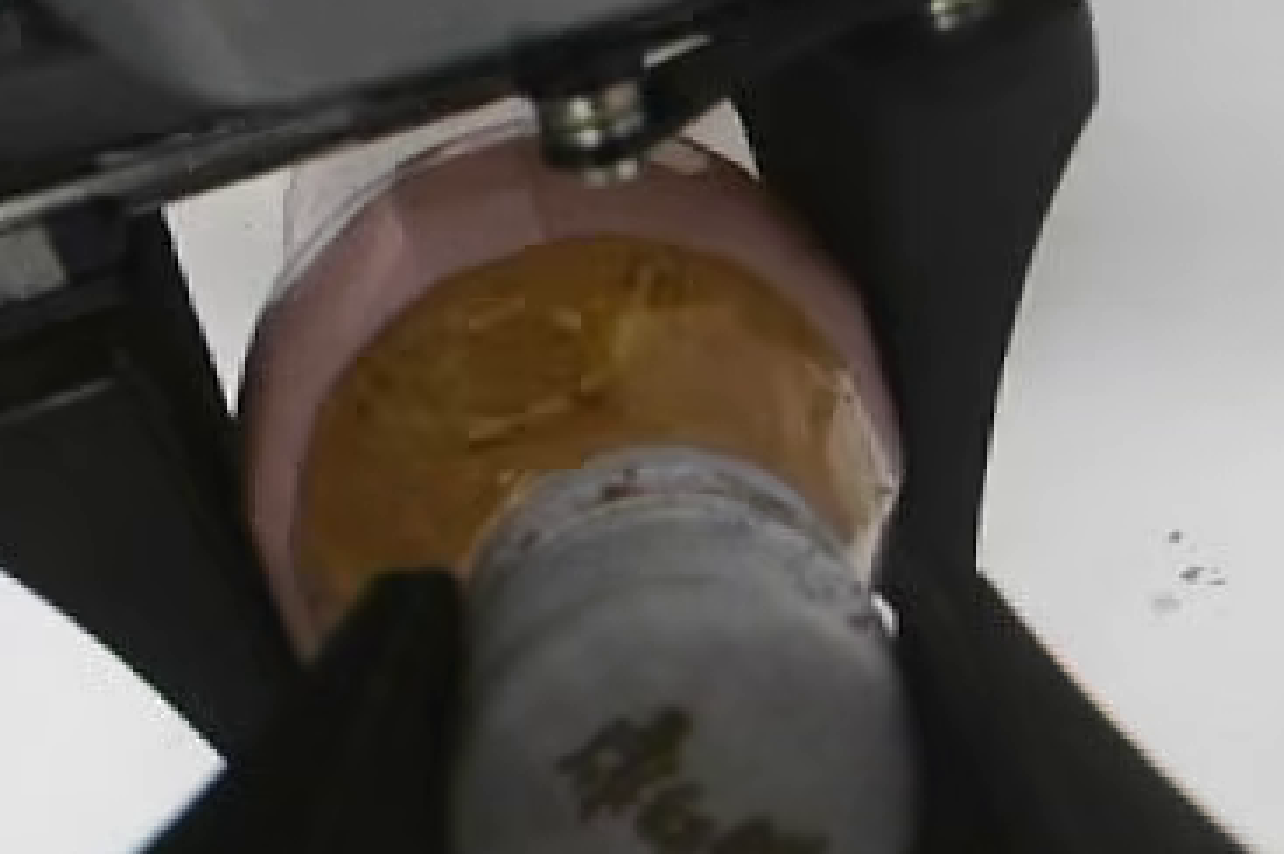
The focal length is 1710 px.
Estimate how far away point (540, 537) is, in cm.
11.1
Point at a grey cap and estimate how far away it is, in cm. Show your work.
Position in the image: (687, 771)
Opposite edges: (471, 714), (910, 756)
Size in the image = √((910 − 471)² + (756 − 714)²) = 441 px
Actual size ≈ 2.7 cm
Depth = focal length × actual size / size in the image = 1710 × 2.7 / 441 = 10.5 cm
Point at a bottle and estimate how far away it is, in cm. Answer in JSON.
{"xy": [547, 386], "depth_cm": 13.6}
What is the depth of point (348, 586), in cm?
14.0
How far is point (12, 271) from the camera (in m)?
0.143
